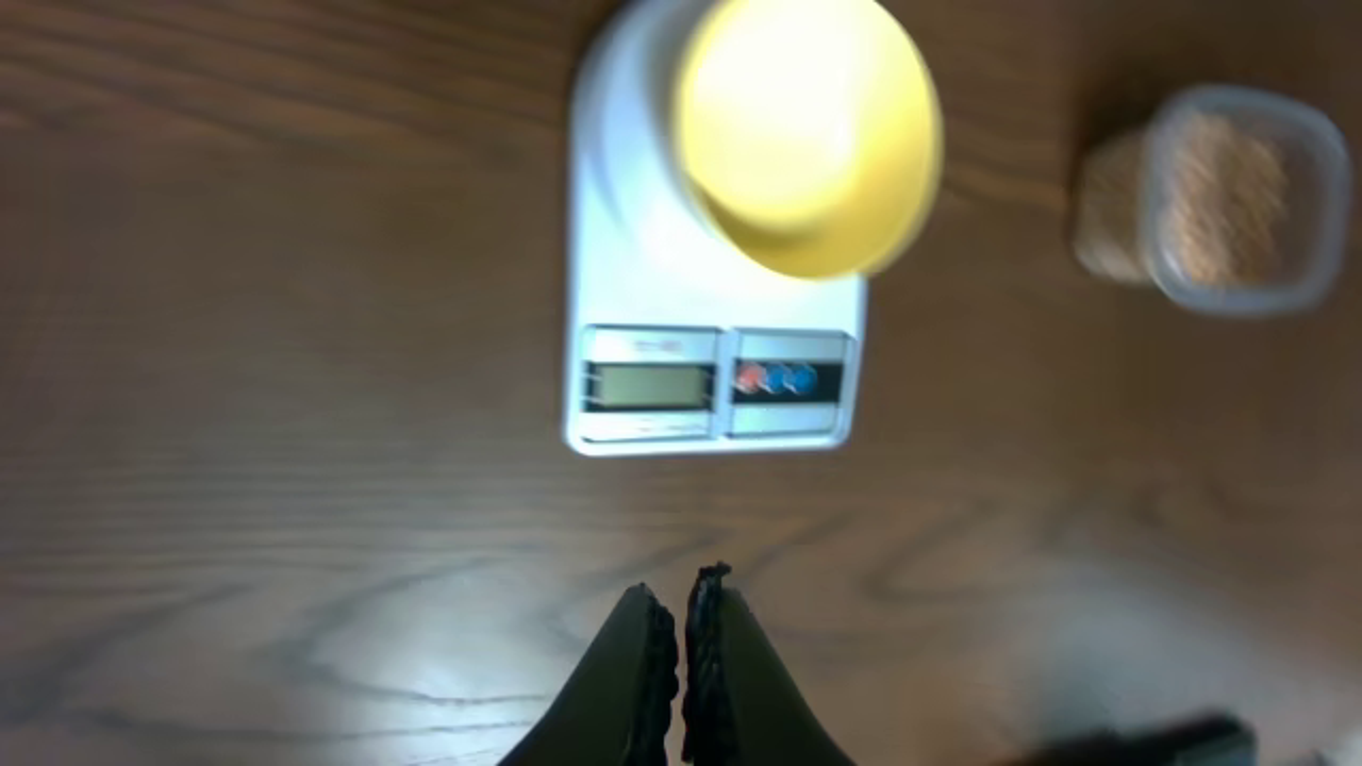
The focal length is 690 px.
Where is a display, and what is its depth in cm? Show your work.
Location: (665, 386)
Opposite edges: (596, 387), (707, 387)
Span in pixels = 707 - 596 = 111 px
Actual span: about 5.4 cm
Depth = focal length * actual span / span in pixels = 690 * 5.4 / 111 = 33.6 cm
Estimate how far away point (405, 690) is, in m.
0.319
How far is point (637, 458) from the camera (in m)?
0.349
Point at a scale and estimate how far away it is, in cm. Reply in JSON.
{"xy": [711, 341], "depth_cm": 33.4}
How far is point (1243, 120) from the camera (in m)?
0.400
